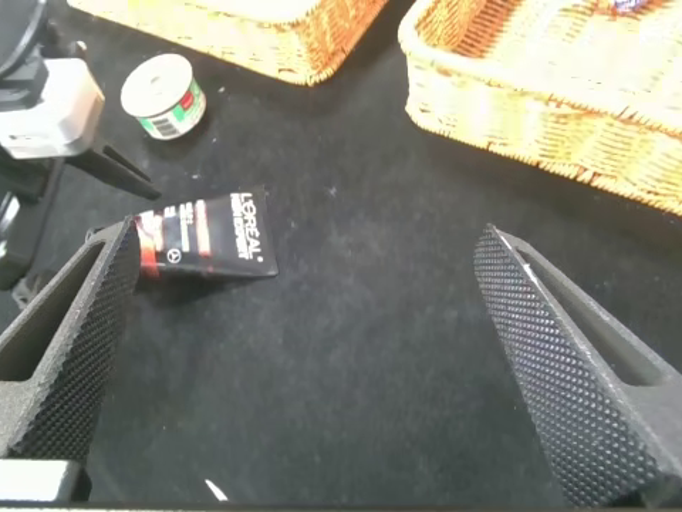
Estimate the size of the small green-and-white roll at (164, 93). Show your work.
True size ≈ 7.5 cm
Edge pixels: (137, 66), (195, 124)
Apparent size = sqrt((195 - 137)^2 + (124 - 66)^2) = 82 px
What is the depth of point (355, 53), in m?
0.378
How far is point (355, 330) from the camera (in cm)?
28.9
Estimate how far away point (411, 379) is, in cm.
26.7
